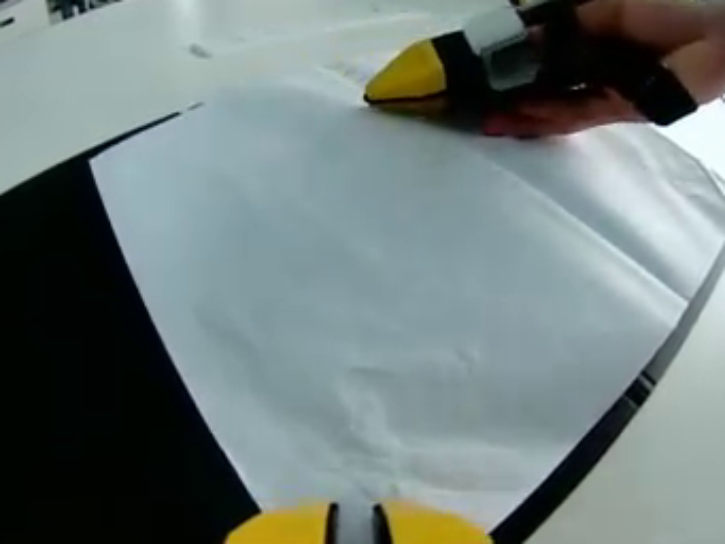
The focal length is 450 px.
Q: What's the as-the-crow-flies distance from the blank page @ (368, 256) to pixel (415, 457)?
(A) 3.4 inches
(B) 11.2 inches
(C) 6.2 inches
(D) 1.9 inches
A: (A)
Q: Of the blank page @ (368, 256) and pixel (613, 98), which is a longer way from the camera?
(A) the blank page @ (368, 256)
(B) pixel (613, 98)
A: (B)
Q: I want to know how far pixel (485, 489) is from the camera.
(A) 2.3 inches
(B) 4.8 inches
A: (B)
